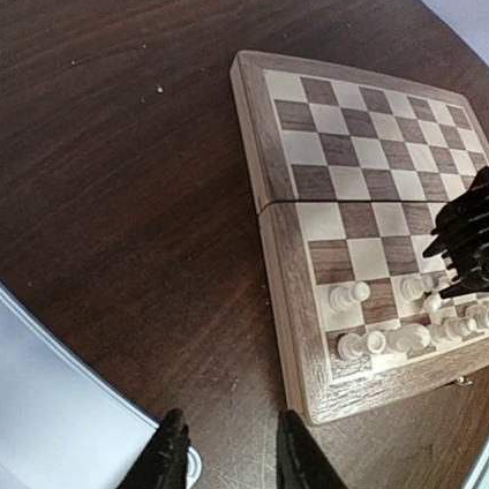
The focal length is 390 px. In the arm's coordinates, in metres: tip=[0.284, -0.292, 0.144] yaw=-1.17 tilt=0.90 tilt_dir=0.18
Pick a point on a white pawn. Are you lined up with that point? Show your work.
White pawn: at (343, 295)
Spot straight below the gripper: (175, 410)
Gap right in the picture ≈ 0.101 m
Gap up in the picture ≈ 0.071 m
Picture right, in the arm's axes = (cos(yaw), sin(yaw)) = (cos(-1.17), sin(-1.17)) = (0.390, -0.921)
Picture up, in the arm's axes = (-sin(yaw), cos(yaw)) = (0.921, 0.390)
Move = gap right × picture right + gap up × picture up = 0.101 × (0.390, -0.921) + 0.071 × (0.921, 0.390) = (0.105, -0.065) m
Goal = tip + move = (0.284, -0.292) + (0.105, -0.065) = (0.389, -0.357) m
Distance to move = √(0.105² + (-0.065)²) = 0.123 m
Lined up (within 0.02 m)? 0.123 ≥ 0.02, so no
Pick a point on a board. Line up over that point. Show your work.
Board: at (359, 153)
Spot straight below the gripper: (175, 410)
Gap right in the picture ≈ 0.131 m
Gap up in the picture ≈ 0.186 m
Picture right, in the arm's axes = (cos(yaw), sin(yaw)) = (cos(-1.17), sin(-1.17)) = (0.390, -0.921)
Picture up, in the arm's axes = (-sin(yaw), cos(yaw)) = (0.921, 0.390)
Move = gap right × picture right + gap up × picture up = 0.131 × (0.390, -0.921) + 0.186 × (0.921, 0.390) = (0.222, -0.048) m
Goal = tip + move = (0.284, -0.292) + (0.222, -0.048) = (0.506, -0.340) m
Distance to move = √(0.222² + (-0.048)²) = 0.227 m
Lined up to begin with (within 0.02 m)? 0.227 ≥ 0.02, so no
